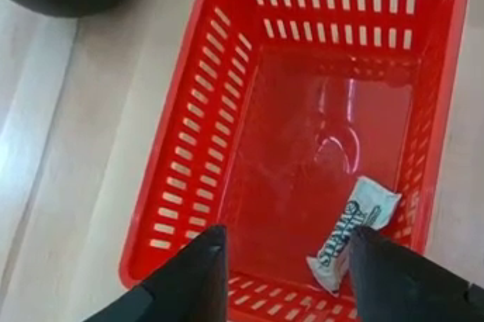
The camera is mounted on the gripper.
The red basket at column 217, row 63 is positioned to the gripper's left.
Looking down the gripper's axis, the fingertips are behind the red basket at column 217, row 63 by 12.8cm.
